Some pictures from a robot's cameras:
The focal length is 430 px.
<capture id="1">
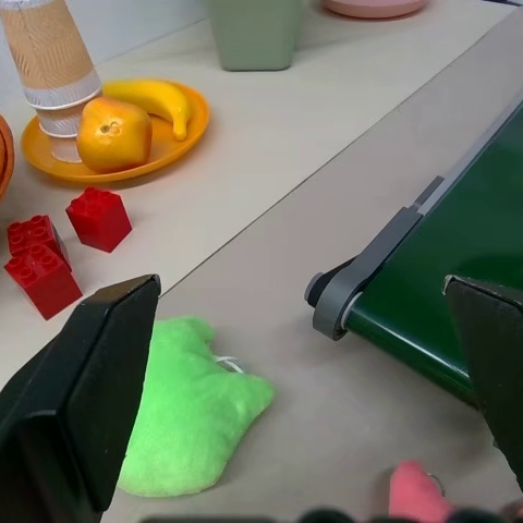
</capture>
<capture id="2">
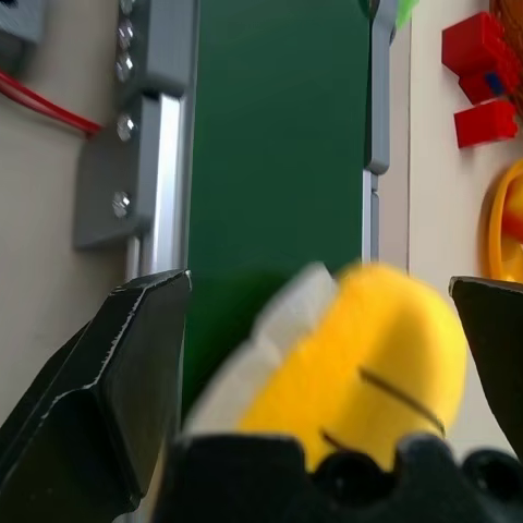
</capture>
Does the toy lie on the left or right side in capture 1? left
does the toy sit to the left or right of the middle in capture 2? right
